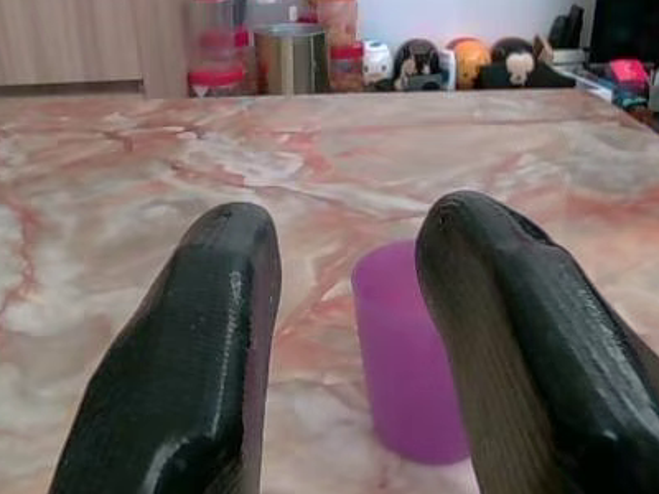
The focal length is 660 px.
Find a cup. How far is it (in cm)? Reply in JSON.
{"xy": [420, 424], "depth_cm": 29.3}
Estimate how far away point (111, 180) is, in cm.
66.4
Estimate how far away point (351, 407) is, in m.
0.345
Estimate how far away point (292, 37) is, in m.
1.285
